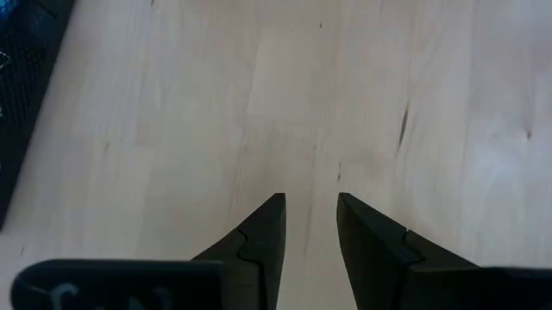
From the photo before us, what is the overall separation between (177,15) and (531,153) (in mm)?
248

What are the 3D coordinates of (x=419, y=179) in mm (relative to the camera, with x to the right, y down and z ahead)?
(89, 13, 176)

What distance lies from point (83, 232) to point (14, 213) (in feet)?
0.12

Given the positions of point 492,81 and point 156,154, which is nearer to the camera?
point 156,154

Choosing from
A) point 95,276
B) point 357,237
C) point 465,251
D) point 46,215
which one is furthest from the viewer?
point 465,251

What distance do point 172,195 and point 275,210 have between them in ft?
0.29

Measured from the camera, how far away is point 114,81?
15.9cm

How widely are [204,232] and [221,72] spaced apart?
94 mm

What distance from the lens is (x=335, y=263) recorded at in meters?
0.17

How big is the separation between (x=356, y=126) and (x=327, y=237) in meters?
0.07

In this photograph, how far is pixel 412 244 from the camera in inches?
2.62

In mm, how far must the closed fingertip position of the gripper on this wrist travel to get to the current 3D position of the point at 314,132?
71

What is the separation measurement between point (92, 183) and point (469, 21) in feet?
0.86

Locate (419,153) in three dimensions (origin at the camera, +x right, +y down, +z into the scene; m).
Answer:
(0.090, -0.003, 0.178)

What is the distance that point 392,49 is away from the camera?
0.18m

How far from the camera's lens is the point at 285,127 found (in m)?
0.17

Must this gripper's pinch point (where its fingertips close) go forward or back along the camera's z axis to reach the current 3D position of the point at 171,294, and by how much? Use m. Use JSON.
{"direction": "back", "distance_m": 0.074}

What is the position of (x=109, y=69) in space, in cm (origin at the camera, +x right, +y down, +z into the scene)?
(-9.7, -5.1, 15.9)

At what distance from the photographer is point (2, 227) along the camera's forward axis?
14.5cm

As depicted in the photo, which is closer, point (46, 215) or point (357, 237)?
point (357, 237)

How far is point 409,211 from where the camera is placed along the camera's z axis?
0.17 m

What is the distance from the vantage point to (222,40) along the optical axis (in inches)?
6.63

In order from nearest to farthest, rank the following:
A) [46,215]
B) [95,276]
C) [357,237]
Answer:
[95,276] → [357,237] → [46,215]

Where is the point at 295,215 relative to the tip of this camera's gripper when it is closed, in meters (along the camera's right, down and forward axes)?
(0.000, 0.015, 0.055)

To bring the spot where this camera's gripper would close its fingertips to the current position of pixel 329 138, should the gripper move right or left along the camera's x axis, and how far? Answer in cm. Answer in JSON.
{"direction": "right", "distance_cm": 2.1}

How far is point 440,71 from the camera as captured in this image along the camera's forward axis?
0.18 meters

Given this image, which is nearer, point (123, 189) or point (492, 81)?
point (123, 189)
